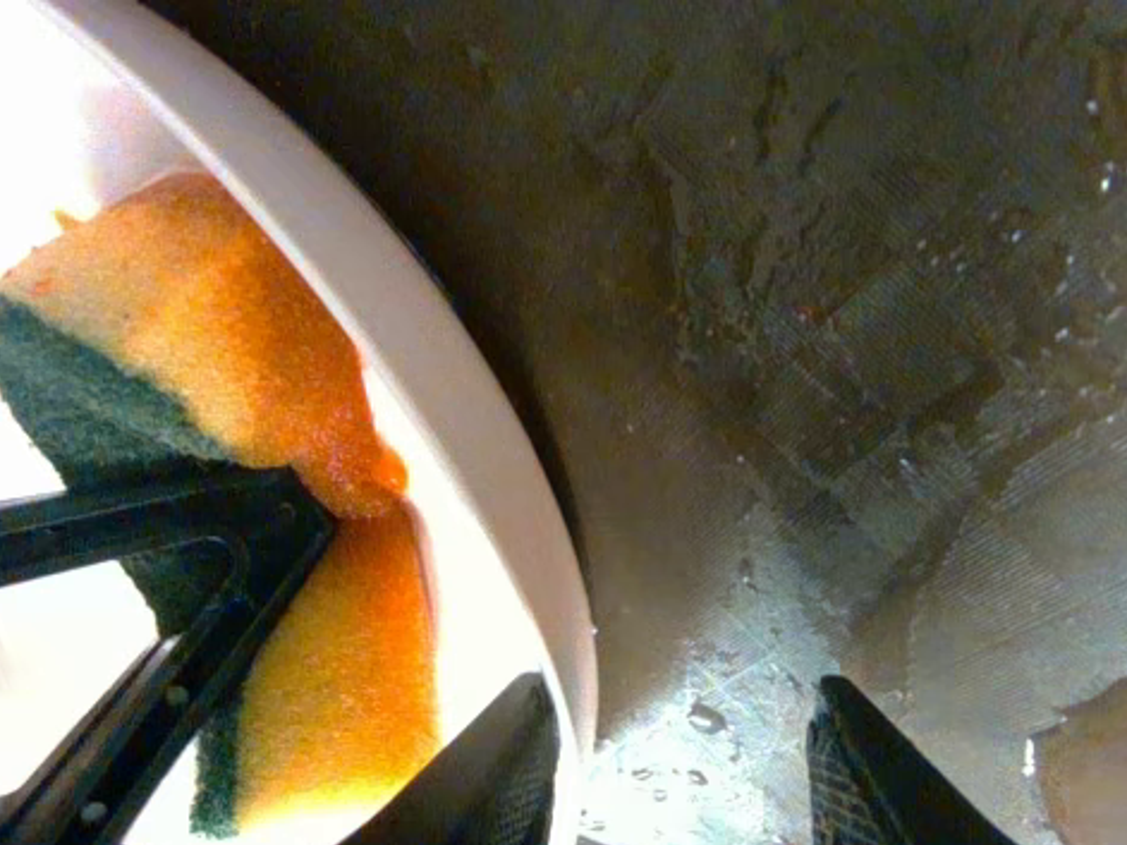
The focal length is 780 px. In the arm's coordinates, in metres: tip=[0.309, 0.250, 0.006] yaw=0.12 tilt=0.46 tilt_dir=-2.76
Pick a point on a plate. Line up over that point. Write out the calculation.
Plate: at (82, 104)
Going straight down, the gripper lands at: (724, 635)
Gap right in the image ≈ -0.099 m
Gap up in the image ≈ 0.061 m
Image right, in the arm's axes = (cos(yaw), sin(yaw)) = (cos(0.12), sin(0.12)) = (0.993, 0.120)
Image up, in the arm's axes = (-sin(yaw), cos(yaw)) = (-0.120, 0.993)
Move = gap right × image right + gap up × image up = -0.099 × (0.993, 0.120) + 0.061 × (-0.120, 0.993) = (-0.106, 0.049) m
Target = tip + move = (0.309, 0.250) + (-0.106, 0.049) = (0.203, 0.299) m
Distance to move = √((-0.106)² + 0.049²) = 0.117 m
Lined up already (within 0.02 m)? 0.117 ≥ 0.02, so no
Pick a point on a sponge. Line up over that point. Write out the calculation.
Sponge: at (168, 350)
Going straight down, the gripper lands at: (724, 635)
Gap right in the image ≈ -0.069 m
Gap up in the image ≈ 0.037 m
Image right, in the arm's axes = (cos(yaw), sin(yaw)) = (cos(0.12), sin(0.12)) = (0.993, 0.120)
Image up, in the arm's axes = (-sin(yaw), cos(yaw)) = (-0.120, 0.993)
Move = gap right × image right + gap up × image up = -0.069 × (0.993, 0.120) + 0.037 × (-0.120, 0.993) = (-0.073, 0.028) m
Target = tip + move = (0.309, 0.250) + (-0.073, 0.028) = (0.236, 0.278) m
Distance to move = √((-0.073)² + 0.028²) = 0.078 m
Lined up already (within 0.02 m)? 0.078 ≥ 0.02, so no
